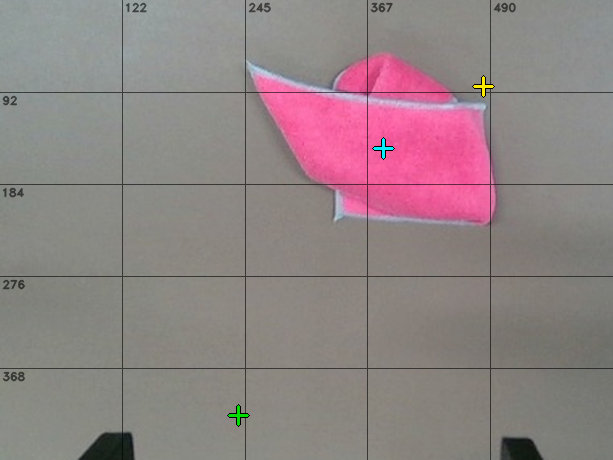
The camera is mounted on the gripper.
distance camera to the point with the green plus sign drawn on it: 605 millimetres.
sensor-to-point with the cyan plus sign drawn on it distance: 509 millimetres.
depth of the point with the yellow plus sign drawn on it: 518 millimetres.
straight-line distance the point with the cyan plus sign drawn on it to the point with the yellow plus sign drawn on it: 104 millimetres.
